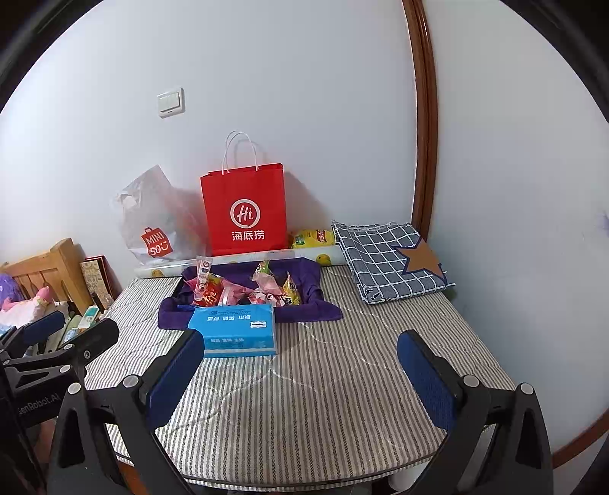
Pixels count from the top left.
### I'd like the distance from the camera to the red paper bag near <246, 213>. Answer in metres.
0.621 metres.

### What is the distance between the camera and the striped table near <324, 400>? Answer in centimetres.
30.4 centimetres.

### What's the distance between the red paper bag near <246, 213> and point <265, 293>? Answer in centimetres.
25.7 centimetres.

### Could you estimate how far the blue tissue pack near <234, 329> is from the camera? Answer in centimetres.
36.5 centimetres.

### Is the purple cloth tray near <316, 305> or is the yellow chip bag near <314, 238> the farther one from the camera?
The yellow chip bag.

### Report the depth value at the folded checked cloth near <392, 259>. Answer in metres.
0.599 metres.

